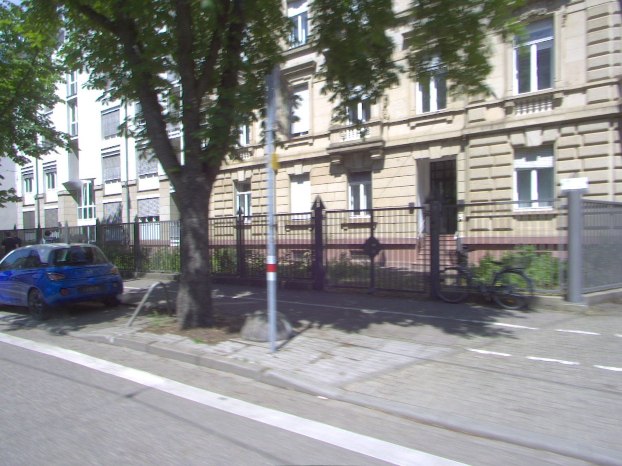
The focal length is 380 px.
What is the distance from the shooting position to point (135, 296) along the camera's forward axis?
32.3 feet

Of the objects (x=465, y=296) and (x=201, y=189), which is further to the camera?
(x=465, y=296)

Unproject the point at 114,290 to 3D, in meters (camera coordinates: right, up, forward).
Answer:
(-4.39, -1.24, 8.55)

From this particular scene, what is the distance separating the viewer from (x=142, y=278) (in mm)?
13457

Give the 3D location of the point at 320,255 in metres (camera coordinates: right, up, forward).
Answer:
(0.25, -0.56, 9.71)

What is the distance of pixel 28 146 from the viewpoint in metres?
12.8

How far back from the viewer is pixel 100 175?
25.8 meters

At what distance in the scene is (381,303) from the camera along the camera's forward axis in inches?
316

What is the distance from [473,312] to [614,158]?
26.3 ft

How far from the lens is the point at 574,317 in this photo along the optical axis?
21.2 ft

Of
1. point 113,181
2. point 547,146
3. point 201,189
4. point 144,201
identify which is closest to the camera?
point 201,189

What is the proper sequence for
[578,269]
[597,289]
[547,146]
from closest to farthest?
[578,269]
[597,289]
[547,146]

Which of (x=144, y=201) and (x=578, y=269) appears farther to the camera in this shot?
(x=144, y=201)

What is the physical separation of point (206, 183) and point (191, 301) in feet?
5.96

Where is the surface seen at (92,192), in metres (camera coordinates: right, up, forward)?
(-17.08, 3.08, 30.05)

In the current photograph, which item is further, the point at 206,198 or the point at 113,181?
the point at 113,181

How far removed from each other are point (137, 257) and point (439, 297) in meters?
10.8

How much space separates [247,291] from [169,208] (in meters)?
14.1

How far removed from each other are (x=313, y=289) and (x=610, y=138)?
9661mm

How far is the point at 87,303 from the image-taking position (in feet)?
30.8

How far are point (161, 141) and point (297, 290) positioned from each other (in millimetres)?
5179

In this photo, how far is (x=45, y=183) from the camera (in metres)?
30.3

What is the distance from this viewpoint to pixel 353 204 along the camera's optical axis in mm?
16376
